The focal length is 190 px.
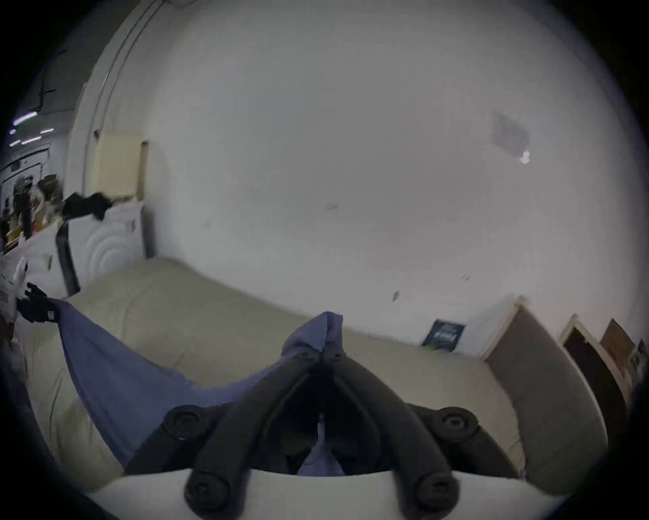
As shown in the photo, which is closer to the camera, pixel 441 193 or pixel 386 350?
pixel 441 193

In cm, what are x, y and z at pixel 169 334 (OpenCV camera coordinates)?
(-54.9, 26.4, 50.4)

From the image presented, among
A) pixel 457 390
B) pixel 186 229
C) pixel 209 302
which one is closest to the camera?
pixel 457 390

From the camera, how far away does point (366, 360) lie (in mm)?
625

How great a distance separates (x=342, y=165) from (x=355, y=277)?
439 millimetres

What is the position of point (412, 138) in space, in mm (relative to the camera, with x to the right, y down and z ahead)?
(320, -442, 559)

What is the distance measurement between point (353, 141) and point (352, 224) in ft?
1.03

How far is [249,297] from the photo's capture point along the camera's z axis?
86.0cm

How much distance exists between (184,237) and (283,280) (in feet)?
2.27

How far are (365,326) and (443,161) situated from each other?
0.75m

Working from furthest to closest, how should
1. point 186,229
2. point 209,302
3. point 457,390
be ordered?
point 186,229
point 209,302
point 457,390

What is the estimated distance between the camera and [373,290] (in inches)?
30.02

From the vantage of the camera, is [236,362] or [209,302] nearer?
[236,362]

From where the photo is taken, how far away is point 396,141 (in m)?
0.58

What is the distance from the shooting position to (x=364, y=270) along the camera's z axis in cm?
74.9

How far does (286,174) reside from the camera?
2.332 ft

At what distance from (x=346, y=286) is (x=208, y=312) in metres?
0.59

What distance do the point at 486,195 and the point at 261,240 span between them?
0.96 m

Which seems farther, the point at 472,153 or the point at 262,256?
the point at 262,256

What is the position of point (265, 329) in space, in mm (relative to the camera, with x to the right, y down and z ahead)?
(-226, 264, 685)

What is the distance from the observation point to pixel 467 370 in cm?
57.6

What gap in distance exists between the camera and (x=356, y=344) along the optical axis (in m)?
0.70

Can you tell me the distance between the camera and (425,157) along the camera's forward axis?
1.873ft
